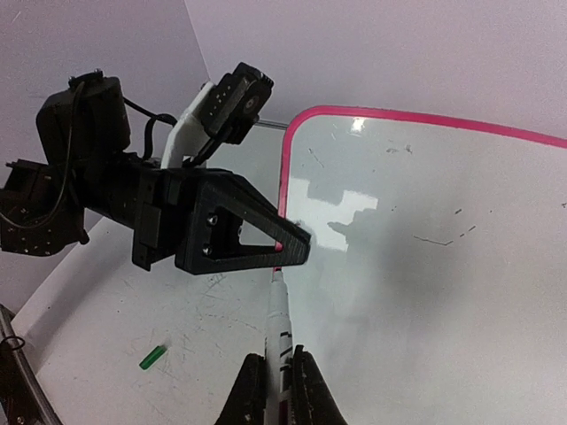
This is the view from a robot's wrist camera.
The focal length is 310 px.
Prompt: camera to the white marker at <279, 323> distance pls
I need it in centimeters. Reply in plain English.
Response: The range from the camera to the white marker at <279, 323> is 10.3 centimeters.

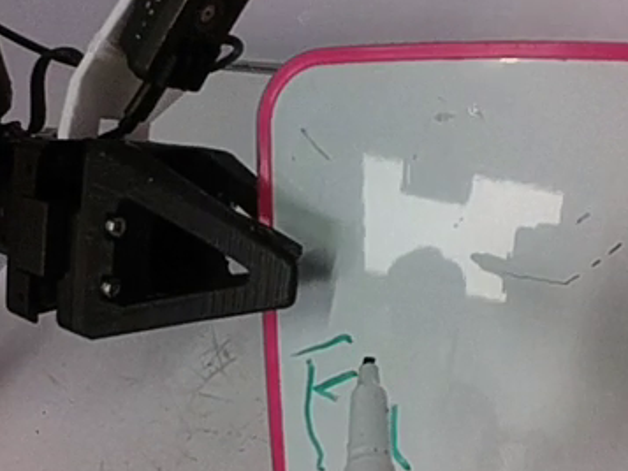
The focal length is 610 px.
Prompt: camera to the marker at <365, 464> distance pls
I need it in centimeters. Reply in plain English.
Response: The range from the camera to the marker at <365, 464> is 10.5 centimeters.

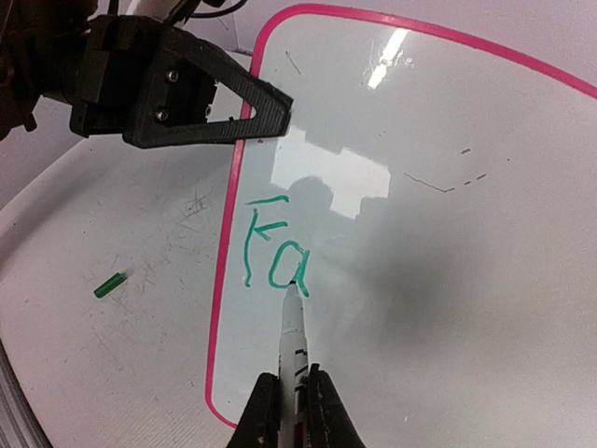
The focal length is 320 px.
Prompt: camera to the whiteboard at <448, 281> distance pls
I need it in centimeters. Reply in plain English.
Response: The range from the camera to the whiteboard at <448, 281> is 14.5 centimeters.

